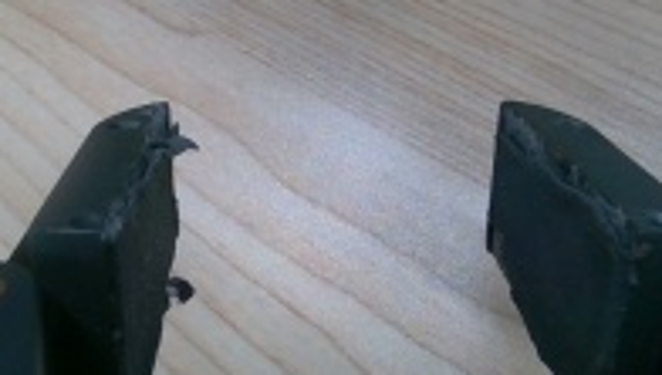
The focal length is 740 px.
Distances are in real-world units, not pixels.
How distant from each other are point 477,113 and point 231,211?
52mm

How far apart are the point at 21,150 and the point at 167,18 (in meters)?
0.045

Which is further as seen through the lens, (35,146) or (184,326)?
(35,146)

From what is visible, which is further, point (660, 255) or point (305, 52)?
point (305, 52)

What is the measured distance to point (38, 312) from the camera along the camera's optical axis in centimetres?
6.6

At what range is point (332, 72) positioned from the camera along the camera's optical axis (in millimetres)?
153

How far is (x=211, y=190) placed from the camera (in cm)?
15.1

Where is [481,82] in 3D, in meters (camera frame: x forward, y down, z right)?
(0.146, -0.021, 0.029)

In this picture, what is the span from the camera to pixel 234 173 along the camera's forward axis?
0.151 m

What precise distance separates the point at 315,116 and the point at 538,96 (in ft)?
0.143

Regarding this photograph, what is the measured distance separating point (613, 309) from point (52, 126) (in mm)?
130

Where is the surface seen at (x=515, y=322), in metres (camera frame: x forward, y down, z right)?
(0.131, 0.023, 0.031)

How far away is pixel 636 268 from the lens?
0.074 m

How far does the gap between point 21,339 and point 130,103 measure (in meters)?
0.107

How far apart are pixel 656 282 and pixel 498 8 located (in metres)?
0.088

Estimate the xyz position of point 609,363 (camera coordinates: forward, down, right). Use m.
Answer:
(0.079, 0.018, 0.028)

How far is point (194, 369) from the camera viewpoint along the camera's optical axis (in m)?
0.141

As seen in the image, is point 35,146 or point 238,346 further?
point 35,146

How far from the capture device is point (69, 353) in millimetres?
74

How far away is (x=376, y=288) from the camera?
5.43 inches

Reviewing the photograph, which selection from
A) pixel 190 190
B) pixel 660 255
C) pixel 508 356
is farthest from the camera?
pixel 190 190

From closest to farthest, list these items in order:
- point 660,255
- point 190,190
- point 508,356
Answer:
point 660,255 < point 508,356 < point 190,190

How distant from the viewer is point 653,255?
7.4 cm
